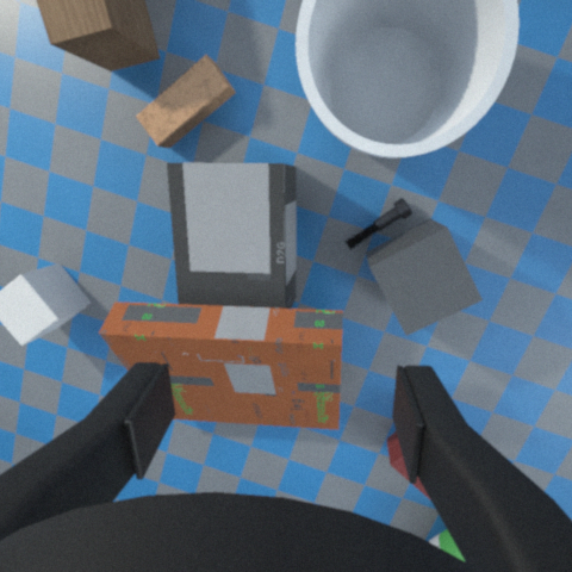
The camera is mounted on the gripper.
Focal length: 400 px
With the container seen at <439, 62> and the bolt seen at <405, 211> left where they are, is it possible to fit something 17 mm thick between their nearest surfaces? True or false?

true

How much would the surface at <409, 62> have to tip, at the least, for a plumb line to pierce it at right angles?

0 deg

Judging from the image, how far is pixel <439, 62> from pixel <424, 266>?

116 mm

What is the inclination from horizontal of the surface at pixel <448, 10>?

86 deg

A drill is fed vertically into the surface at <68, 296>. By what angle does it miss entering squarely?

90 deg

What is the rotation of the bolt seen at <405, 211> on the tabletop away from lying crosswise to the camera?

36 deg

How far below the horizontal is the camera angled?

72 deg

